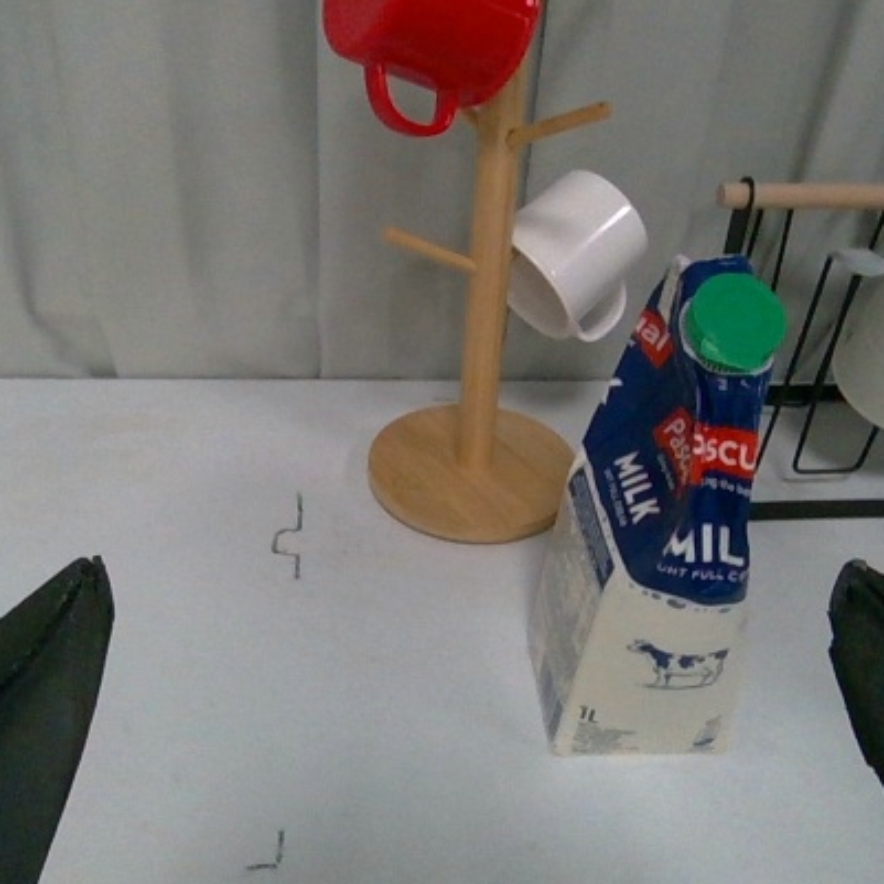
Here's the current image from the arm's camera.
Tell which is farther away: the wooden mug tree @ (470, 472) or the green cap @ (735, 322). The wooden mug tree.
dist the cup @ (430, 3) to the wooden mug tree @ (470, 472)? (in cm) 26.4 cm.
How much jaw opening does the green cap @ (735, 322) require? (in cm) 2.8 cm.
